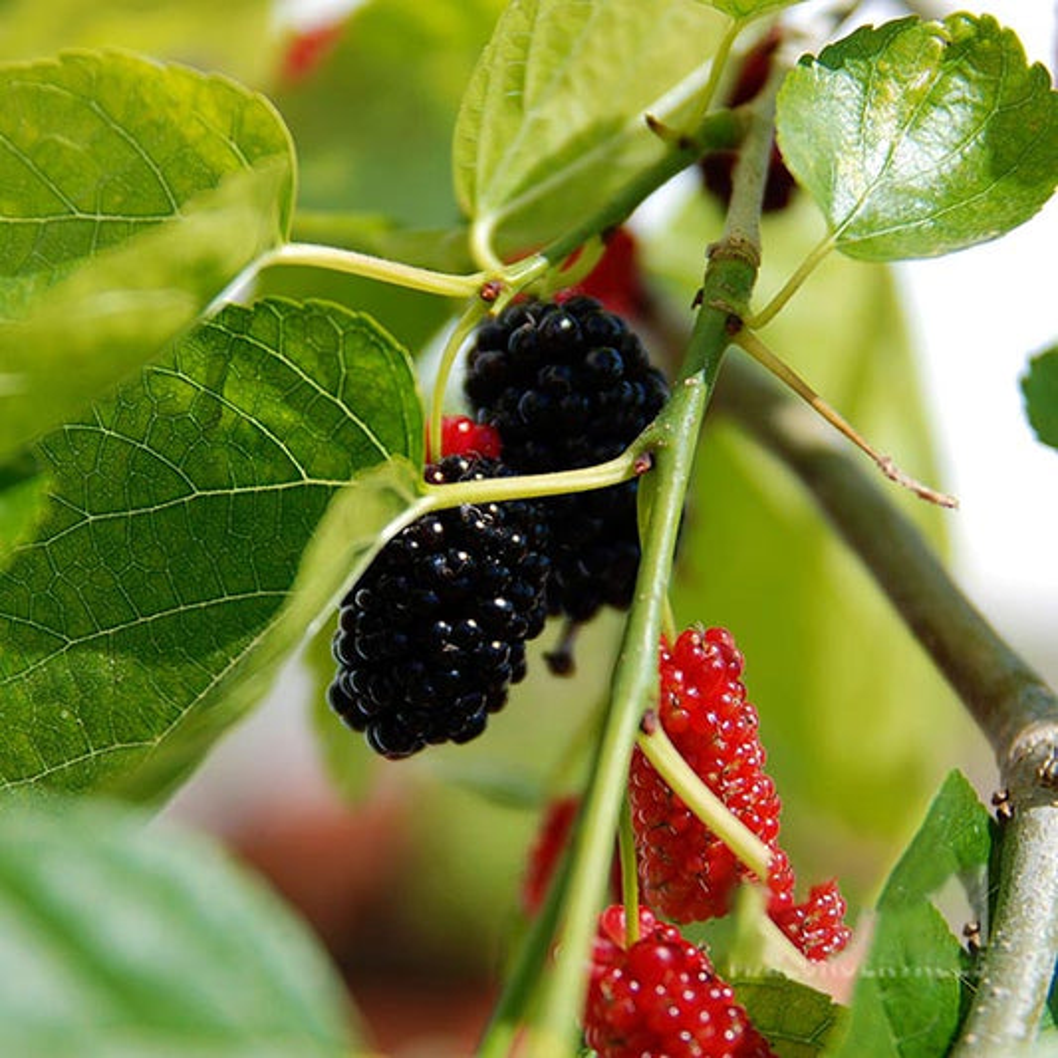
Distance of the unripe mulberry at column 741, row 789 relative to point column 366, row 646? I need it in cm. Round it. 3
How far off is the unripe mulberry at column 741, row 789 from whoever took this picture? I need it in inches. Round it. 6
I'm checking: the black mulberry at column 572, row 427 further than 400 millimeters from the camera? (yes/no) no
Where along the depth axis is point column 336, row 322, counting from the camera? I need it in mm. 165
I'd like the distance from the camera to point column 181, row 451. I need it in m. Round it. 0.16
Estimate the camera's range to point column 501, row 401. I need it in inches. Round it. 7
